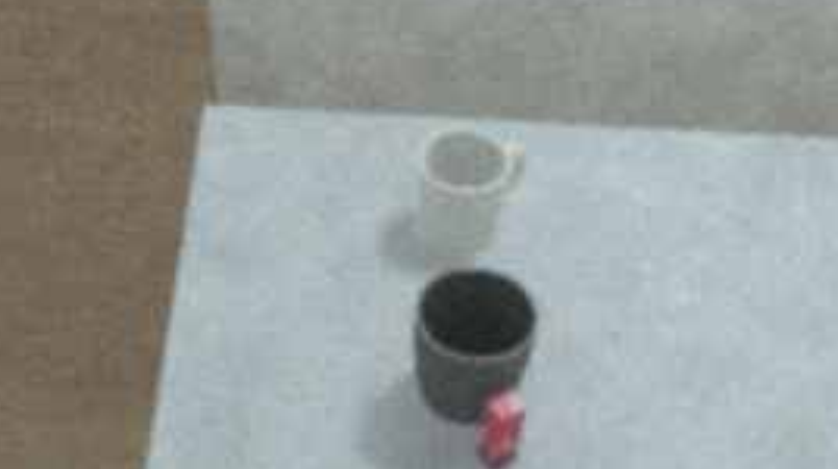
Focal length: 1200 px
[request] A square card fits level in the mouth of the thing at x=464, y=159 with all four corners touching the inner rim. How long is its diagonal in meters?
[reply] 0.066 m.
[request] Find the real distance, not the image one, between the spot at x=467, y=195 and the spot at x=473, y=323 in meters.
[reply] 0.100 m.
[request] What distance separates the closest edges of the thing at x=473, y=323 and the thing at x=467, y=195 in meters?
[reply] 0.084 m.
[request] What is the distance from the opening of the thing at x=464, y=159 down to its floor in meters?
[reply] 0.067 m.
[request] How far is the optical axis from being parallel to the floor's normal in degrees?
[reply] 44°.
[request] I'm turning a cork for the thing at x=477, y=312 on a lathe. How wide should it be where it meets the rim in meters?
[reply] 0.078 m.
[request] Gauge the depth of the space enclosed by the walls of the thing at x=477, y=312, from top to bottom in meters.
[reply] 0.080 m.
